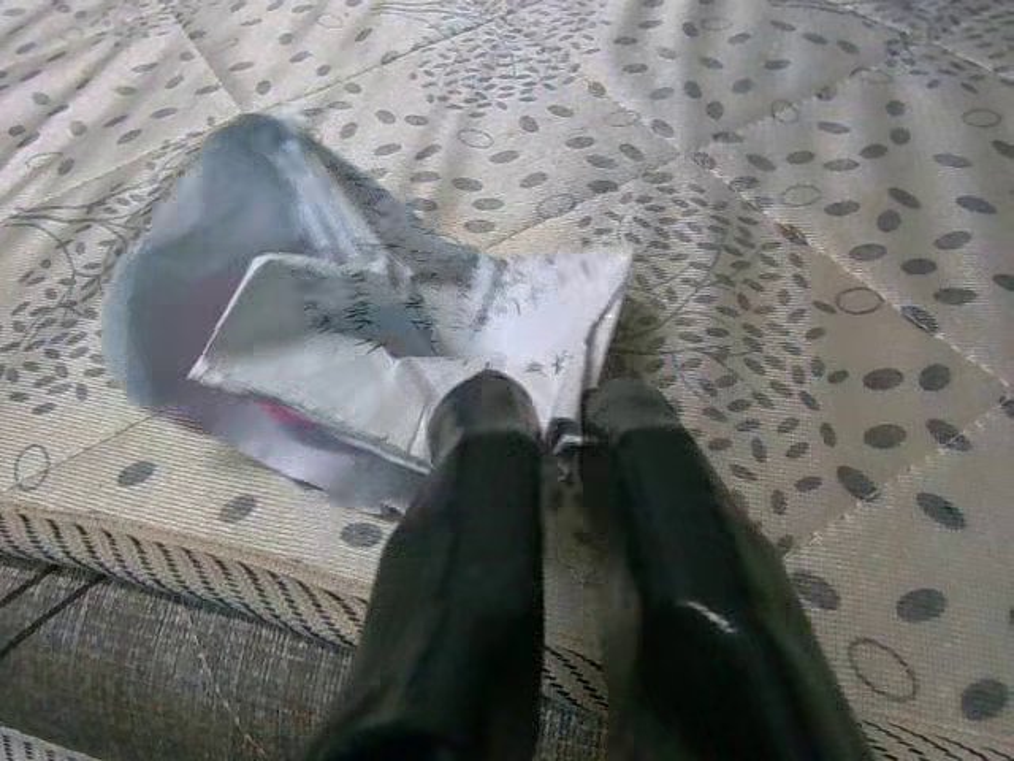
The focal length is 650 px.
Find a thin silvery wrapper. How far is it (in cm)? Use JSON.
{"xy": [287, 309], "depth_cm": 11.3}
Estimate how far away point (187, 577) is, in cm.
12.2
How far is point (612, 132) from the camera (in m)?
0.19
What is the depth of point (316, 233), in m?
0.12
